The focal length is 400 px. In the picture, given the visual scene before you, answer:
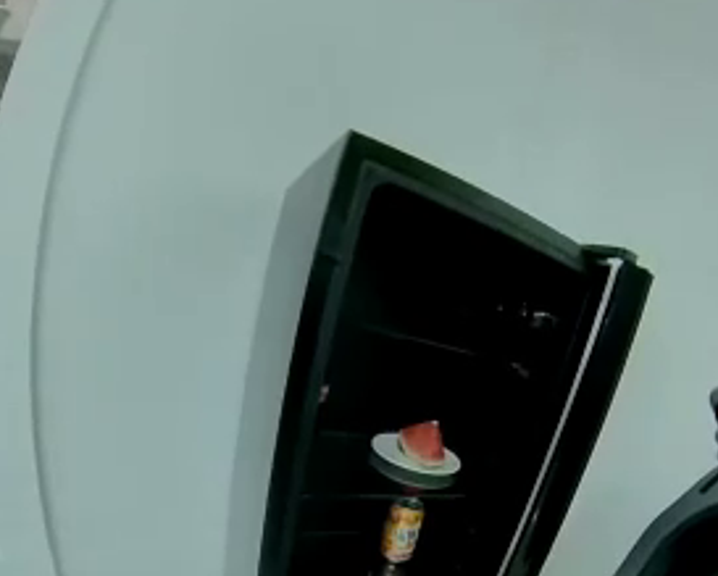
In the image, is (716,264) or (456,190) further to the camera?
(716,264)

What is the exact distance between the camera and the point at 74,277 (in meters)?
0.55

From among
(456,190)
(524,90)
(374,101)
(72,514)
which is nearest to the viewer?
(456,190)

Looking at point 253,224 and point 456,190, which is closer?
point 456,190

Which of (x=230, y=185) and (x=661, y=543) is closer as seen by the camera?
(x=661, y=543)

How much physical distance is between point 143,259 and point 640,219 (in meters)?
0.93

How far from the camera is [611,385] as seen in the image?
1.401 ft

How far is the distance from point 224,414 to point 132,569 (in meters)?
0.36

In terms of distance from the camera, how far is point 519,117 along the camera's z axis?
97.5cm

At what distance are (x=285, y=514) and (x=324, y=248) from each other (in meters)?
0.26

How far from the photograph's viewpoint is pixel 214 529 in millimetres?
677

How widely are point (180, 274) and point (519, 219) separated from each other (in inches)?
19.40

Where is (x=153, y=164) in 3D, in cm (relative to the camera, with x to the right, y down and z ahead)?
(-30.1, -19.4, 59.5)

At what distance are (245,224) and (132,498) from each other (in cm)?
50.3

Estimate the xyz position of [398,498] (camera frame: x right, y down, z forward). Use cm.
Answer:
(6.1, 35.0, 60.2)

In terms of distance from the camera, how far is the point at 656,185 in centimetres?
75.1

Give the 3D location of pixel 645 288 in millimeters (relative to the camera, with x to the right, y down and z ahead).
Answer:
(350, -21, 430)

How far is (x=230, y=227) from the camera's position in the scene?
0.66 meters

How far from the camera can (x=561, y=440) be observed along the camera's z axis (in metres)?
0.45

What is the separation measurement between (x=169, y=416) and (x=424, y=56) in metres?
0.84

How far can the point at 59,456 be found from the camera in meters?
0.53

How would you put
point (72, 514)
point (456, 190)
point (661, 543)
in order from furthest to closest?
point (72, 514)
point (456, 190)
point (661, 543)

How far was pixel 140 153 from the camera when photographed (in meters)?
0.58
